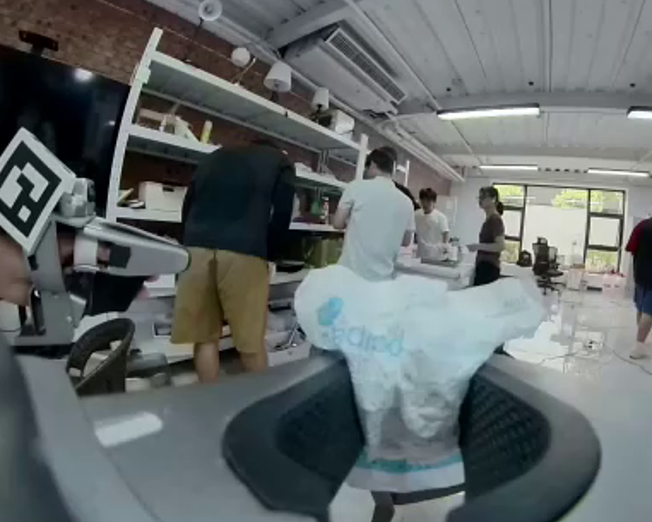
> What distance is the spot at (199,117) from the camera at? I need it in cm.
I'd say 196 centimeters.
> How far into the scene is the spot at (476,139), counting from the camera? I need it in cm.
Roughly 379 centimeters.
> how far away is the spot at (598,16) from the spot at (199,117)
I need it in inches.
The distance is about 129 inches.
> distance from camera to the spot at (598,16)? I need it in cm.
Its depth is about 63 centimeters.
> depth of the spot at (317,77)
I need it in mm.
Estimated at 2424 millimeters.
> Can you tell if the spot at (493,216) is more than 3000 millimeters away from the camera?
No.
